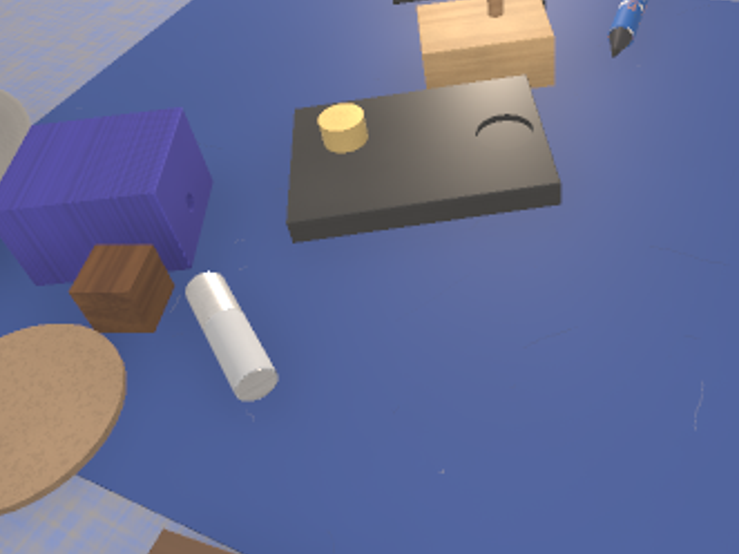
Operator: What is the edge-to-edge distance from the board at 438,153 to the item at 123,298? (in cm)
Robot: 5.9 centimetres
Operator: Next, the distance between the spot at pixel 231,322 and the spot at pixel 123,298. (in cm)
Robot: 5.0 centimetres
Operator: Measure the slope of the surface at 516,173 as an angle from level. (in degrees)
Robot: 0°
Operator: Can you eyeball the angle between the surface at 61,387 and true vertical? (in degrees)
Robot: 90°
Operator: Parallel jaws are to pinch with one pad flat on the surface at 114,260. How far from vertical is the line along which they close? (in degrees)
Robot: 0°
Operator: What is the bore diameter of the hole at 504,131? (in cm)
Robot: 3.0 centimetres
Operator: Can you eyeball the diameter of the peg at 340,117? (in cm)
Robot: 2.4 centimetres
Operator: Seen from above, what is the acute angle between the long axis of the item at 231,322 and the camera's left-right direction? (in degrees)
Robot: 62°
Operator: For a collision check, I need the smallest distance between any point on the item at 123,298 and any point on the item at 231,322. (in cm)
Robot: 1.4 centimetres
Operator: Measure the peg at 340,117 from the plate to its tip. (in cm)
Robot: 1.4 centimetres
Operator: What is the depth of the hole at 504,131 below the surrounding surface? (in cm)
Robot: 0.4 centimetres
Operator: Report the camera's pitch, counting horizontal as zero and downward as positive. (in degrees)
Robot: 46°
